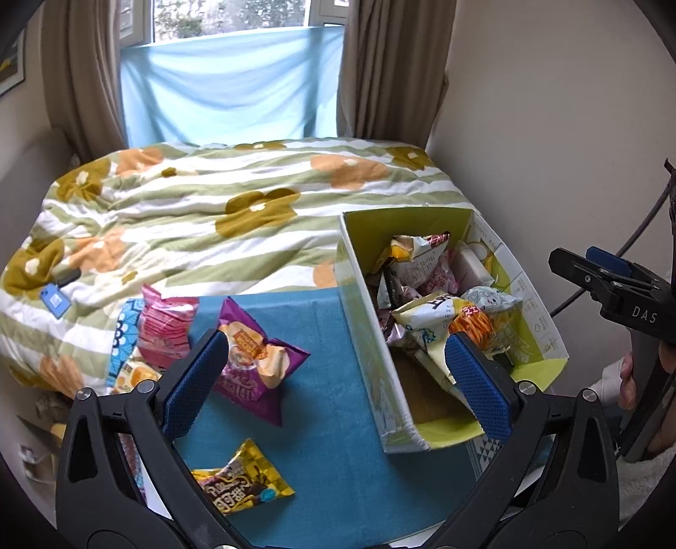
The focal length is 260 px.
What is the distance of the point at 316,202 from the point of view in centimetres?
80.3

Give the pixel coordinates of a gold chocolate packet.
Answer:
(240, 476)

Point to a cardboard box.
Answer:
(364, 332)

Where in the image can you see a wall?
(549,126)

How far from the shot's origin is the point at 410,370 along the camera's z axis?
31.4 centimetres

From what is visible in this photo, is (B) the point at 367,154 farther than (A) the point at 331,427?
Yes

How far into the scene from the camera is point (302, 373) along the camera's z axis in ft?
1.019

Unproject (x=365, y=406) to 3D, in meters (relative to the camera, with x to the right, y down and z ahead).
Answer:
(0.035, 0.184, 0.288)

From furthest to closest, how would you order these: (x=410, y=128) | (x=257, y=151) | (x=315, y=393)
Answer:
(x=410, y=128)
(x=257, y=151)
(x=315, y=393)

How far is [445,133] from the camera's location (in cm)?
113.3

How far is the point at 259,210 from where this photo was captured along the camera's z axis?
74.2cm

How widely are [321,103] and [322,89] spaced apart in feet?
0.279

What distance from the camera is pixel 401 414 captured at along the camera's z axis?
0.178 m

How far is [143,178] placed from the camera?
773 mm

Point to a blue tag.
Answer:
(55, 300)

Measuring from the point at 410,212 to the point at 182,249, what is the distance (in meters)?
0.610

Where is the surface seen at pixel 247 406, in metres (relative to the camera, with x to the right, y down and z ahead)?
(-0.097, 0.160, 0.238)

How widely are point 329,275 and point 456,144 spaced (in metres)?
0.944

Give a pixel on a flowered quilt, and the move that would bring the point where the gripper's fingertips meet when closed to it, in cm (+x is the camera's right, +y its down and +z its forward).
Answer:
(220, 203), offset (-37.5, -21.3, 63.1)

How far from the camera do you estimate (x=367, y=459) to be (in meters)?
0.240

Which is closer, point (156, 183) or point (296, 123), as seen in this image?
point (156, 183)

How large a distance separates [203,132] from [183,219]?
2.334 ft

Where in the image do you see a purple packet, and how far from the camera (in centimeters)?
(258, 359), 26.1 centimeters
